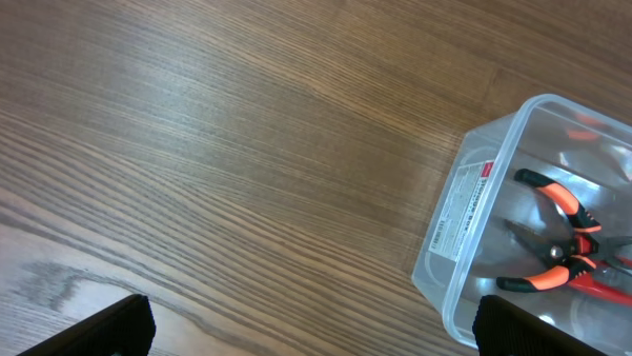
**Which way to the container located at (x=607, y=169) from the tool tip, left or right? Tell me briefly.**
From what I can see, right.

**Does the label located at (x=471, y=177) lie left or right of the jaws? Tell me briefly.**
Right!

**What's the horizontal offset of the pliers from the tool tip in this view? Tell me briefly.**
24.3cm to the right.

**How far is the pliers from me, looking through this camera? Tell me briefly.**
About 32.1cm from the camera.

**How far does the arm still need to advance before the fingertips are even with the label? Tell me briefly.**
17.4cm or so.

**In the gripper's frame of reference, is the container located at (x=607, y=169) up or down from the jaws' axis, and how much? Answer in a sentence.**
The gripper should go 5.9cm down.

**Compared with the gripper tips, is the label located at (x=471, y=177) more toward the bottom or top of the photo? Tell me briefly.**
The label located at (x=471, y=177) is nearer the top of the photo than the gripper tips.

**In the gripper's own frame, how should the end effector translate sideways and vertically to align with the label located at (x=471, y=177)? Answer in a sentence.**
It's 12.2cm to the right and 3.6cm down.

